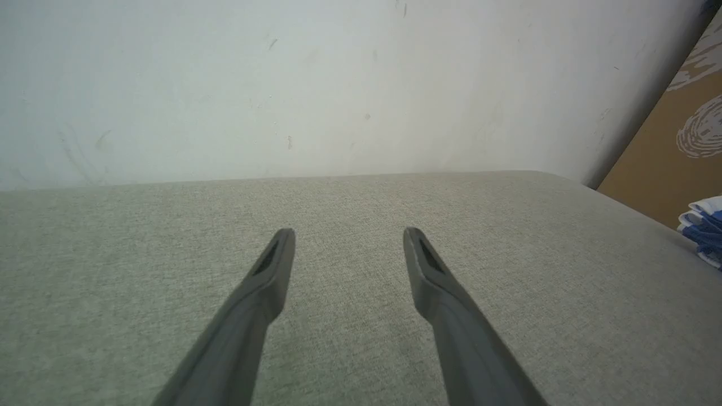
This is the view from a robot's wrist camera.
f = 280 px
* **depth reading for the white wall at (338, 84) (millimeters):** 409
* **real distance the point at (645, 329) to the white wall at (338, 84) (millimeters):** 418
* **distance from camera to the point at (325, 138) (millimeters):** 447
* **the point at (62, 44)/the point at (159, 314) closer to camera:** point at (159, 314)
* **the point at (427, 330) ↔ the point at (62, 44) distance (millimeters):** 419
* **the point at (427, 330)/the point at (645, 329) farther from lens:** point at (645, 329)
